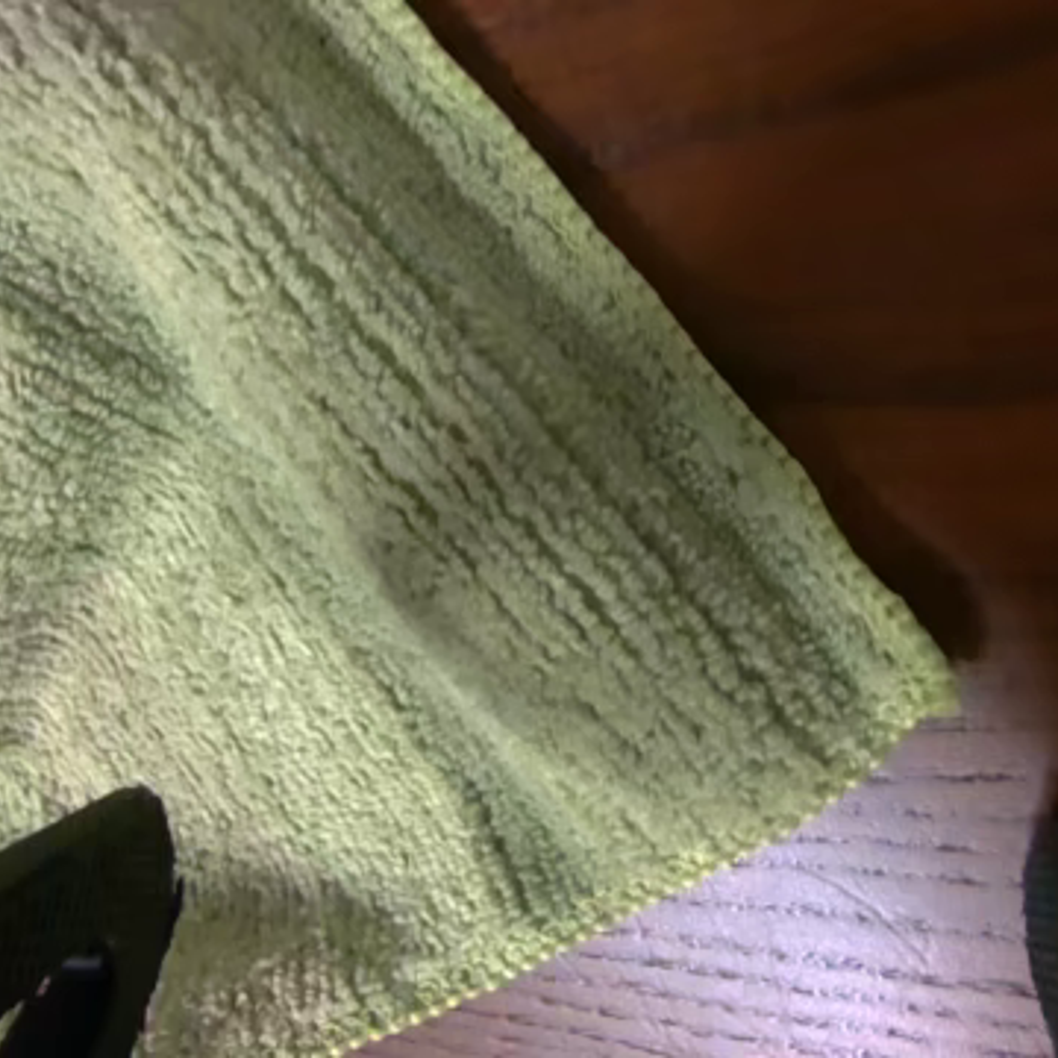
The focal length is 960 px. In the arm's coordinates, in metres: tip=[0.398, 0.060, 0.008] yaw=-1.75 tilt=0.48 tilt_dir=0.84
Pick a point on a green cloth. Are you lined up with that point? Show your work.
Green cloth: pixel (227, 483)
Where the gripper would land: (631, 828)
Offset right in the picture ≈ -0.061 m
Offset up in the picture ≈ 0.034 m
Picture right, in the arm's axes = (cos(yaw), sin(yaw)) = (cos(-1.75), sin(-1.75)) = (-0.178, -0.984)
Picture up, in the arm's axes = (-sin(yaw), cos(yaw)) = (0.984, -0.178)
Move = offset right * picture right + offset up * picture up = -0.061 * (-0.178, -0.984) + 0.034 * (0.984, -0.178) = (0.044, 0.054) m
New position = tip + move = (0.398, 0.060) + (0.044, 0.054) = (0.442, 0.114) m
Distance to move = sqrt(0.044^2 + 0.054^2) = 0.070 m
Lined up (within 0.02 m)? 0.070 >= 0.02, so no
